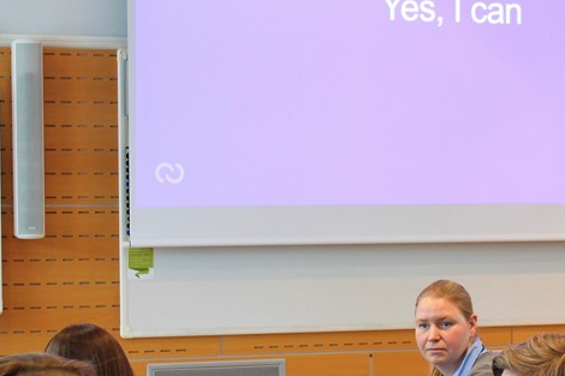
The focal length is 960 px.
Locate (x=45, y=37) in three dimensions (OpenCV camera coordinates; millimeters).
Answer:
(-1110, -701, 4552)

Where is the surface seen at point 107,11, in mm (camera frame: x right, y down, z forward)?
(-839, -846, 4671)

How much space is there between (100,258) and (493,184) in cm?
198

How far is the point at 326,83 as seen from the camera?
4723mm

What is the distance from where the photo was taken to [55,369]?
1.60m

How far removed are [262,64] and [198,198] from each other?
72cm

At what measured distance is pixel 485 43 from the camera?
4.90 metres

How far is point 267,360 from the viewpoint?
4704 mm

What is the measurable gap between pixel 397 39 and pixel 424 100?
13.1 inches

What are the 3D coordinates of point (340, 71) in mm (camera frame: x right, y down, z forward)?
(286, -570, 4740)

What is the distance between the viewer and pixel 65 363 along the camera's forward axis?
1.64 meters

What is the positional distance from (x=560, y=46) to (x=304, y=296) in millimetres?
1851

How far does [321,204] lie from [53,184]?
1.28 metres

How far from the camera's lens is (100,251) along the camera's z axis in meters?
4.59

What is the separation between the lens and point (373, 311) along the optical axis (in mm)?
4772

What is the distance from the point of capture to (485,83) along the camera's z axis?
4.89 m

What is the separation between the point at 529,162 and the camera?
16.1 ft

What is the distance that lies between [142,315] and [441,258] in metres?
1.52
